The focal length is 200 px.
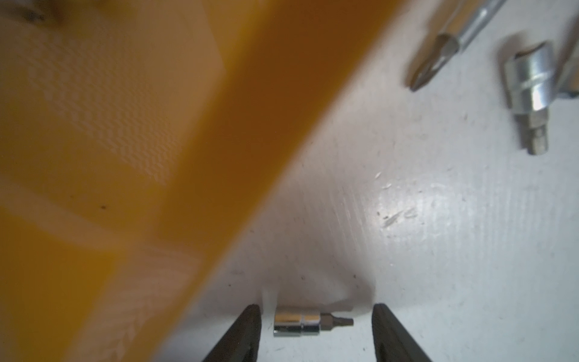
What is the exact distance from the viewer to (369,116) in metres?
0.072

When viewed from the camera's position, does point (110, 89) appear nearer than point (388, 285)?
Yes

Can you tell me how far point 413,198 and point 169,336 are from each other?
132 mm

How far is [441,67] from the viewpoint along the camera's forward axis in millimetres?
65

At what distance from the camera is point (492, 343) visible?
10.8cm

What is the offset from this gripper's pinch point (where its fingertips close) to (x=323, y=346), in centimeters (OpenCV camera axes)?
(1.3, 2.8, 1.2)

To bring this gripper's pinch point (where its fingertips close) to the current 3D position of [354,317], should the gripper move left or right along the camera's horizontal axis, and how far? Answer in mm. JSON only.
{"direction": "right", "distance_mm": 27}

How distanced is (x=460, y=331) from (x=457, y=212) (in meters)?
0.066

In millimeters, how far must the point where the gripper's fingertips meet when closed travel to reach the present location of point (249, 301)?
24

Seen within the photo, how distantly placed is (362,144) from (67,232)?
0.117m

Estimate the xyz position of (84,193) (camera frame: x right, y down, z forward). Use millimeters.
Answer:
(-81, 2, 77)

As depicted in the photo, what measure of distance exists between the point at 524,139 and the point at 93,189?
16.2 cm

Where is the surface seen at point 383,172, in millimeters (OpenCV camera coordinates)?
(33, -6, 78)

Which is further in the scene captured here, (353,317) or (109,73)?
(353,317)

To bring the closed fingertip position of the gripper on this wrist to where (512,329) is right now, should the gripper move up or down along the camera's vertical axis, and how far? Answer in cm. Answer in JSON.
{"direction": "down", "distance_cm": 1.8}

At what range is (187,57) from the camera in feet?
0.215

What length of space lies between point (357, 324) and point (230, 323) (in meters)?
0.063

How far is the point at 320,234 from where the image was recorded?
87mm

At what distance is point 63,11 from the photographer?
0.061 metres

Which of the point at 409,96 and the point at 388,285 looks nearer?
the point at 409,96

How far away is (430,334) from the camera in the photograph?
10.5cm

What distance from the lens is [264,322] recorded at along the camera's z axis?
0.330ft

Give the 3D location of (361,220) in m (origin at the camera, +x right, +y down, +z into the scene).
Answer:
(0.026, 0.013, 0.085)

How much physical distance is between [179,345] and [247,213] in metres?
0.081

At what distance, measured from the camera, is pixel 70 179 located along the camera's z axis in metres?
0.075
